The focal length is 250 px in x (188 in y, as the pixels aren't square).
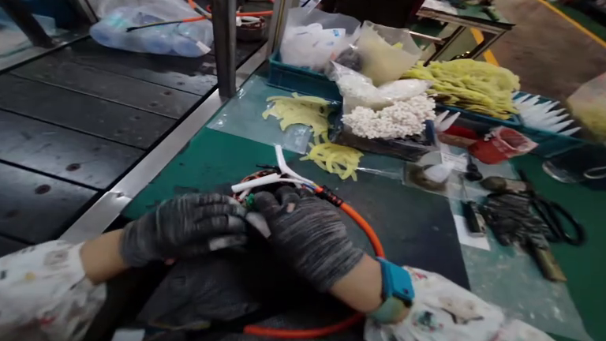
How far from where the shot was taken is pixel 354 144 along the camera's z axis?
50.3cm

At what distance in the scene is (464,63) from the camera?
52.7cm

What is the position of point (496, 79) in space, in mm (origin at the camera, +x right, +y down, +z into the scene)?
(429, -267, 538)

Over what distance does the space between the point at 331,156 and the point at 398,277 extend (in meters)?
0.275

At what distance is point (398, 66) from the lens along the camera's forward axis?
0.437 metres

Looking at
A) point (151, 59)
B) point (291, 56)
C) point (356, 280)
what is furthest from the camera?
point (151, 59)

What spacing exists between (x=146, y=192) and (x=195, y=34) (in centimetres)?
49.4

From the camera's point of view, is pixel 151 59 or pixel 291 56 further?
pixel 151 59

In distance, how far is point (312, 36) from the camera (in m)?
0.444

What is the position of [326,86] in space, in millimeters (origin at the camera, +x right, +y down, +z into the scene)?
(58, -269, 563)

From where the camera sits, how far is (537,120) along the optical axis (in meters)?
0.588

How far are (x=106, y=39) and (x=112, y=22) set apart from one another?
0.194ft

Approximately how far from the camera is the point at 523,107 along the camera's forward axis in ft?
1.973

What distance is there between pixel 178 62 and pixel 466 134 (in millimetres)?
733

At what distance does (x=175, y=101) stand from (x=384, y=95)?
417 mm

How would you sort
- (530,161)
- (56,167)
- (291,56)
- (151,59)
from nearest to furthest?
(56,167), (291,56), (151,59), (530,161)

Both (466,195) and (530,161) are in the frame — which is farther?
(530,161)

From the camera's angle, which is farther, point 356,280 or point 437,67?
point 437,67

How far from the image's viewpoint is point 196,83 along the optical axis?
0.522 metres

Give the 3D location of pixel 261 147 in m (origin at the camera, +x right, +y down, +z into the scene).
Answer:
(-0.079, -0.059, 0.465)

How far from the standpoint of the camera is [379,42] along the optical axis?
0.453 m

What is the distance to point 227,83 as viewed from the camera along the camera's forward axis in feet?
1.523

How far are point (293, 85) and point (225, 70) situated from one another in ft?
0.604
